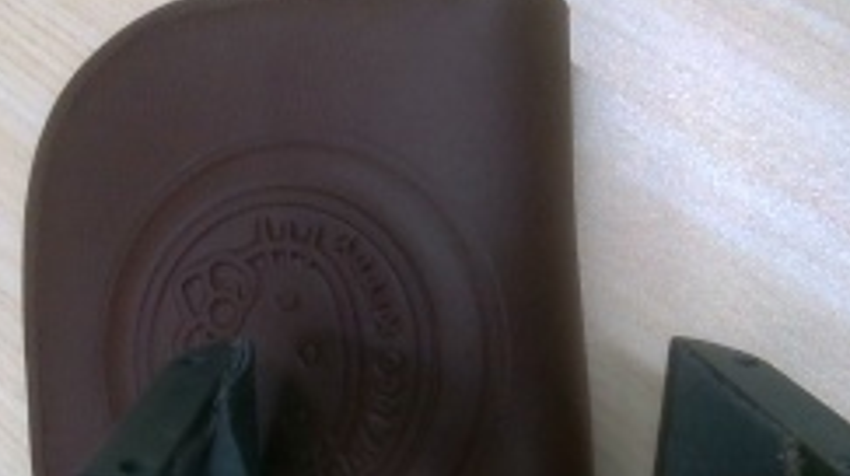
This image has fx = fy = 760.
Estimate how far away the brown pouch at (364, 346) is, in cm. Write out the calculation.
True size ≈ 9.3 cm
Opposite edges: (28, 365), (580, 334)
Apparent size = sqrt((580 - 28)^2 + (365 - 334)^2) = 553 px
Depth = focal length * true size / apparent size = 760 * 9.3 / 553 = 12.8 cm
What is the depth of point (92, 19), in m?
0.151
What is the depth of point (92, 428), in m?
0.116
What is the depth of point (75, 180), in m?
0.130
